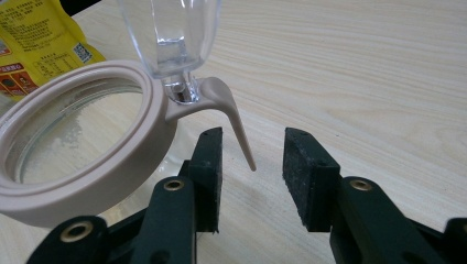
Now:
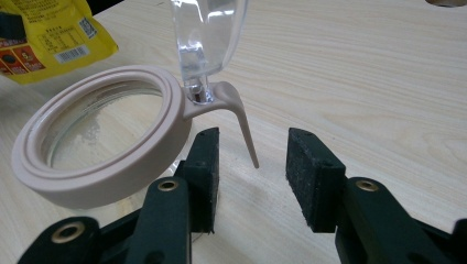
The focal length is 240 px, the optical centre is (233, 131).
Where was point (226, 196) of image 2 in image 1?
[222, 200]
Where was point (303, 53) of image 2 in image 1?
[304, 43]
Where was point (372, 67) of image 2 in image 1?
[379, 57]
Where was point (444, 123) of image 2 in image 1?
[459, 118]
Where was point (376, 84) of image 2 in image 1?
[383, 75]
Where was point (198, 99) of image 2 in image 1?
[182, 98]
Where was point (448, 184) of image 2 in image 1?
[465, 185]
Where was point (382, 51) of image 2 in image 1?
[390, 39]
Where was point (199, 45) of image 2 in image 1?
[181, 36]
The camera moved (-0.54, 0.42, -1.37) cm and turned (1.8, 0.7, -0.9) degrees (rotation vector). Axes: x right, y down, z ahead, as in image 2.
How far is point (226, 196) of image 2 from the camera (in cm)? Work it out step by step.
Same point in image 1: (222, 200)
Lens distortion: small
Without the rotation = (222, 200) rotated by (-1.8, -0.7, 0.9) degrees = (218, 208)
Shift in y = 208 − 196 = 12 px
Pixels from centre = 208 − 131 = 77 px
Depth = (focal length × move down − pixels from centre × move ahead) ÷ shift = (240 × 0.42 − 77 × (-1.37)) ÷ 12 = (100.8 − (-105.49)) ÷ 12 = 206.29 ÷ 12 = 17.2 cm
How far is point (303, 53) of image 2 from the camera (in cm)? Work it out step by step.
Same point in image 1: (304, 43)
Lens distortion: small
Without the rotation = (304, 43) rotated by (-1.8, -0.7, 0.9) degrees = (301, 53)
Shift in x = 301 − 303 = -2 px, too small to triangulate
Depth ≈ 28.2 cm
